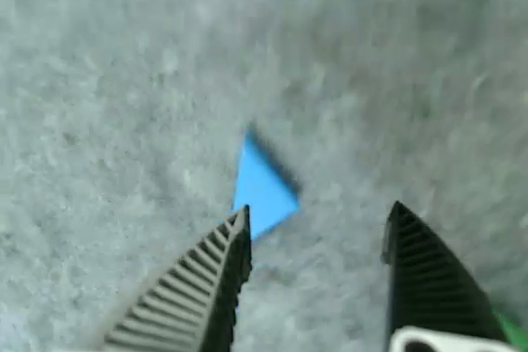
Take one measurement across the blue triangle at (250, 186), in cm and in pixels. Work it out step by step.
Actual span ≈ 1.9 cm
Edge pixels: (235, 198), (275, 170)
Span in the image = √((275 - 235)² + (198 - 170)²) = 49 px
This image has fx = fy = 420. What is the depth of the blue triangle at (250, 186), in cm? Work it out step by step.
Depth = focal length · actual span / span in the image = 420 · 1.9 / 49 = 16.3 cm
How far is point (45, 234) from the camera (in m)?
0.167
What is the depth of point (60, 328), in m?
0.181
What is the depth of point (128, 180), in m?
0.159
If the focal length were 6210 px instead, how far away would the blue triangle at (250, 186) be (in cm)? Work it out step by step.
Depth = focal length · actual span / span in the image = 6210 · 1.9 / 49 = 240.8 cm
